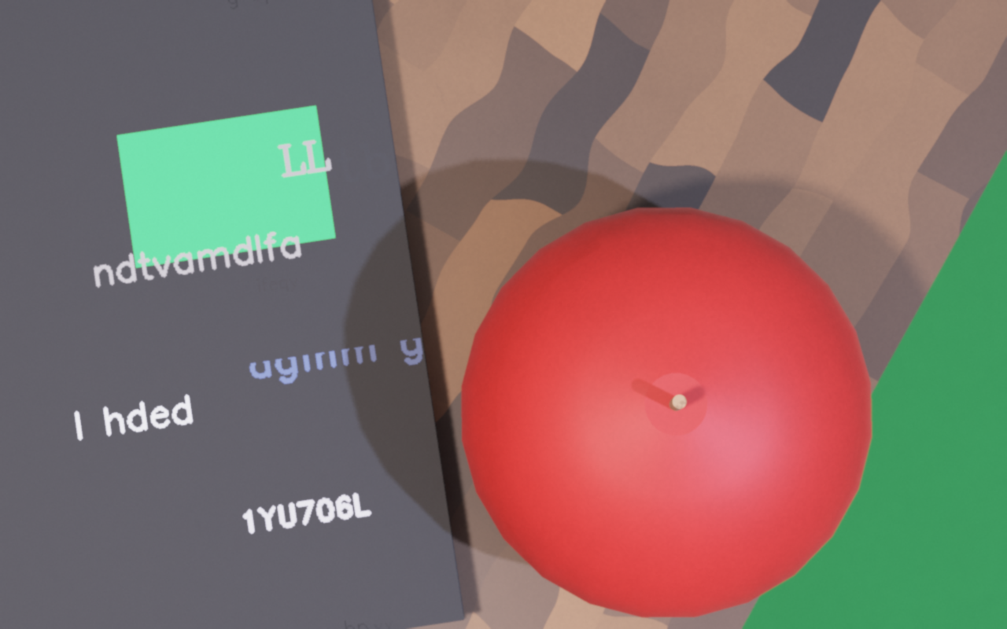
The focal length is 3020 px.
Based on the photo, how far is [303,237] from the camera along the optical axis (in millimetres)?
612

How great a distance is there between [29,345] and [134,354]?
0.021 meters

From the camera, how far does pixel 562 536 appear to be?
558 millimetres

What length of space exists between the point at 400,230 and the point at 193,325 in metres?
0.046

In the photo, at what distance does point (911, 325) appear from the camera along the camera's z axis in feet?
4.964

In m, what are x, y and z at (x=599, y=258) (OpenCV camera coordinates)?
(0.018, -0.010, 0.561)

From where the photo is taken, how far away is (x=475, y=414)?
1.865ft

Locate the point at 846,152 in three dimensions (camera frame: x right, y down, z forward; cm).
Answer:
(7.1, -3.3, 62.4)

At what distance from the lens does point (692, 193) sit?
623mm

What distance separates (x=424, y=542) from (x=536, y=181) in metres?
0.079

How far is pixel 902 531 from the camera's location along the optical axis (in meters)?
1.505

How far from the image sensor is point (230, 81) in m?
0.614

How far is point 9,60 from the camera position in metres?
0.614

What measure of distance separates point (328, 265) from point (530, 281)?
0.059 metres

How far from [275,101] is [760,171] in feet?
0.331

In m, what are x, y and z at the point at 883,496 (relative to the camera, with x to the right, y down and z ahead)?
(0.190, 0.091, 1.507)

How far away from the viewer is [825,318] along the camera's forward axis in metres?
0.564

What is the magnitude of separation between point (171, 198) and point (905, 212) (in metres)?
0.151
